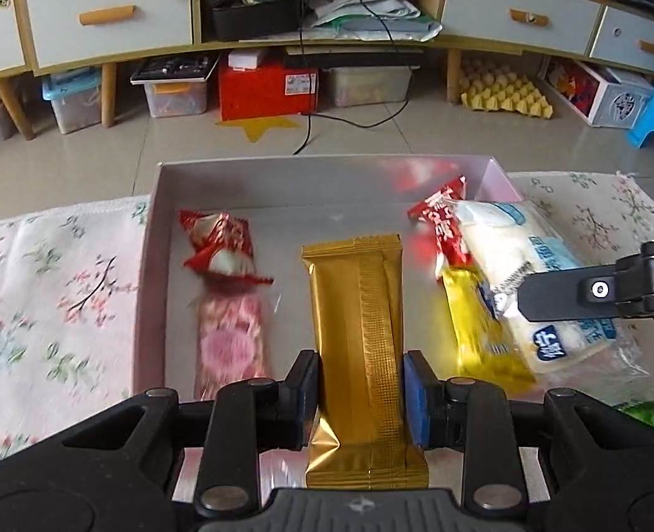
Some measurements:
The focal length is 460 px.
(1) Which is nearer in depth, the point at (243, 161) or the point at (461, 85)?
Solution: Of the point at (243, 161) and the point at (461, 85), the shallower in depth is the point at (243, 161).
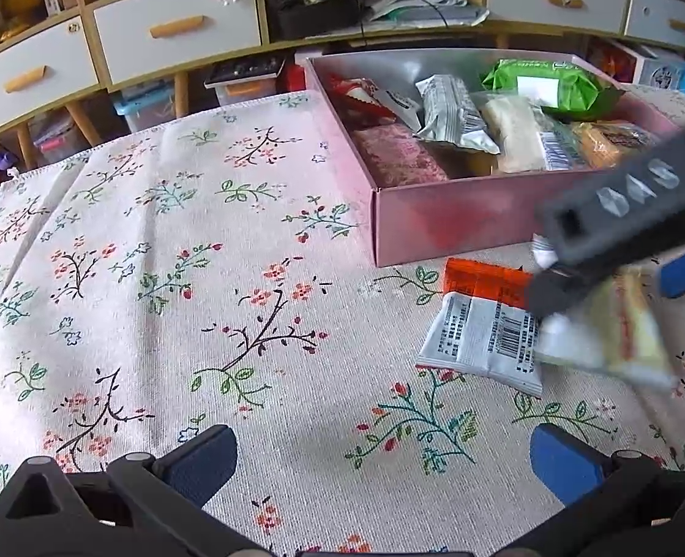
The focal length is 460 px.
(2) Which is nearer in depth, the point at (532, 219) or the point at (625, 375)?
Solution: Of the point at (532, 219) and the point at (625, 375), the shallower in depth is the point at (625, 375).
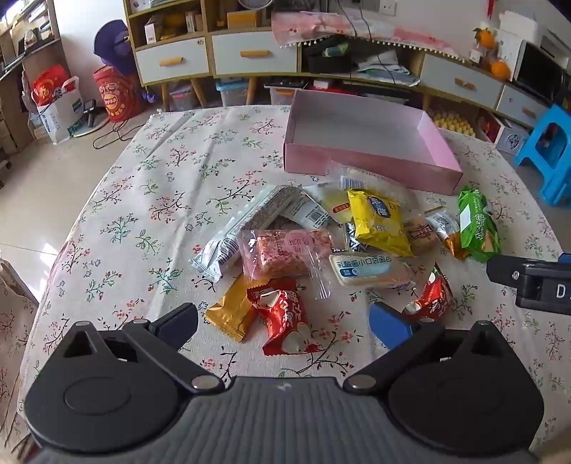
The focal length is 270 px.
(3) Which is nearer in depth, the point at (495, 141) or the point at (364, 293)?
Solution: Of the point at (495, 141) and the point at (364, 293), the shallower in depth is the point at (364, 293).
